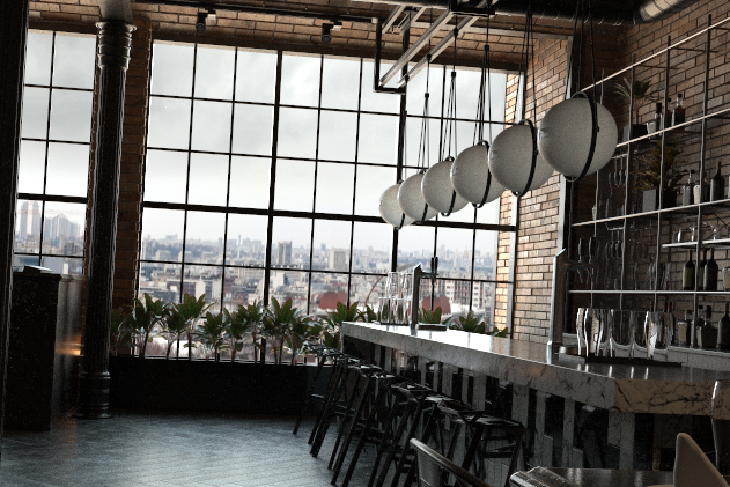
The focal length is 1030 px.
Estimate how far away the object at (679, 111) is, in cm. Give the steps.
Edge pixels: (678, 92), (678, 125)
Actual span ~ 23.6 cm
Apparent span = 125 - 92 = 33 px
Distance = focal length * actual span / apparent span = 1030 * 23.6 / 33 = 736.6 cm
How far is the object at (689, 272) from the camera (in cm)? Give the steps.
Edge pixels: (689, 250), (689, 290)
Actual span ~ 27.9 cm
Apparent span = 290 - 250 = 40 px
Distance = focal length * actual span / apparent span = 1030 * 27.9 / 40 = 718.4 cm
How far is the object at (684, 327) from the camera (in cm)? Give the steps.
Edge pixels: (684, 311), (684, 347)
Actual span ~ 24.9 cm
Apparent span = 347 - 311 = 36 px
Distance = focal length * actual span / apparent span = 1030 * 24.9 / 36 = 712.4 cm
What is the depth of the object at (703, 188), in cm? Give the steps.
Edge pixels: (701, 169), (702, 203)
Actual span ~ 22.6 cm
Apparent span = sqrt((702 - 701)**2 + (203 - 169)**2) = 34 px
Distance = focal length * actual span / apparent span = 1030 * 22.6 / 34 = 684.6 cm
